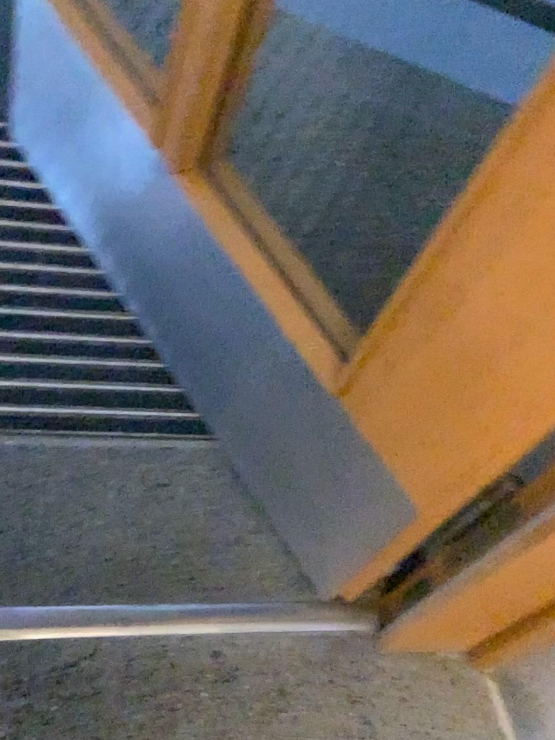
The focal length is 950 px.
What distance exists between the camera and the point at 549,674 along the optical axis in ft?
3.75

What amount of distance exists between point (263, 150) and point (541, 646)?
0.90 meters

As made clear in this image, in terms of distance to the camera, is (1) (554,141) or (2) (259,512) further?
(2) (259,512)

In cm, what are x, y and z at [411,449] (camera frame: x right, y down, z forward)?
(13, 8, 93)

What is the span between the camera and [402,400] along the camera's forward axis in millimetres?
920

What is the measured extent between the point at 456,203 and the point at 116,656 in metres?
0.68

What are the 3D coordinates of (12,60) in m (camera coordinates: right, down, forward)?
(-0.40, -0.47, 1.41)

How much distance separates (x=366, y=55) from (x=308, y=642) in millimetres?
1121

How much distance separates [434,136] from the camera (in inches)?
68.3

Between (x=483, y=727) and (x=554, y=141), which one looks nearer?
(x=554, y=141)

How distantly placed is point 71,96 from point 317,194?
19.0 inches

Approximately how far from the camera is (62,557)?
1170 millimetres

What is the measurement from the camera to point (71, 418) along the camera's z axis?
126cm

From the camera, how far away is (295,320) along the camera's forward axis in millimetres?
1023

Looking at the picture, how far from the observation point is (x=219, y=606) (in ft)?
3.92

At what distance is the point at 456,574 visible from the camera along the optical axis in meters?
1.05

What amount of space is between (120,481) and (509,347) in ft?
2.04

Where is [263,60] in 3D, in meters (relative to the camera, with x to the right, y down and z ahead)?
(-0.02, -0.56, 1.73)

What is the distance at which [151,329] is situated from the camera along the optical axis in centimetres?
130

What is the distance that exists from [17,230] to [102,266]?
0.15 meters
